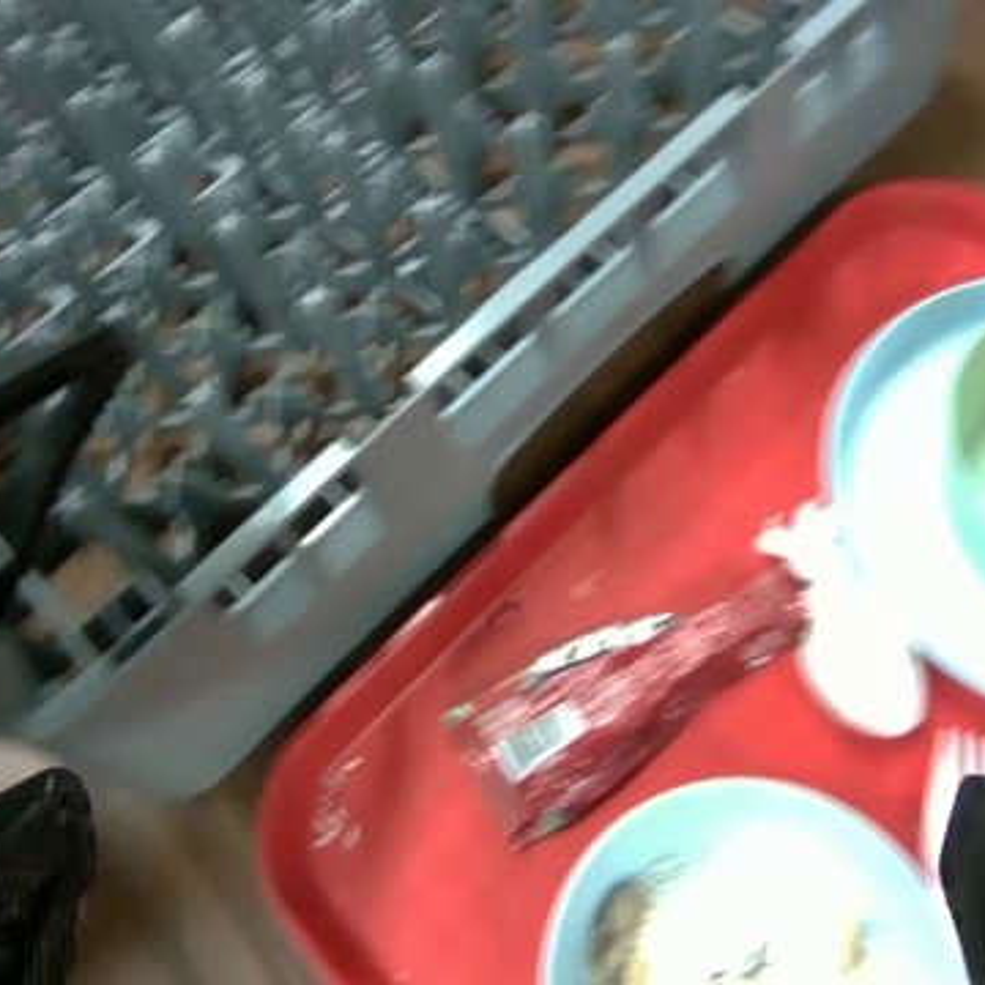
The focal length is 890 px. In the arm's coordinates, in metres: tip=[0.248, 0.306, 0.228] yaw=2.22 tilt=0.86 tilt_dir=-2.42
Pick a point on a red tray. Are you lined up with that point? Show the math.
Red tray: pixel (411, 904)
Spot straight below the gripper: (574, 868)
Error right in the picture ≈ -0.058 m
Error up in the picture ≈ -0.010 m
Picture right, in the arm's axes = (cos(yaw), sin(yaw)) = (cos(2.22), sin(2.22)) = (-0.605, 0.797)
Picture up, in the arm's axes = (-sin(yaw), cos(yaw)) = (-0.797, -0.605)
Move = error right × picture right + error up × picture up = -0.058 × (-0.605, 0.797) + (-0.010) × (-0.797, -0.605) = (0.043, -0.040) m
Target = tip + move = (0.248, 0.306) + (0.043, -0.040) = (0.291, 0.266) m
Length of the move = √(0.043² + (-0.040)²) = 0.059 m
Lined up (within 0.02 m)? 0.059 ≥ 0.02, so no
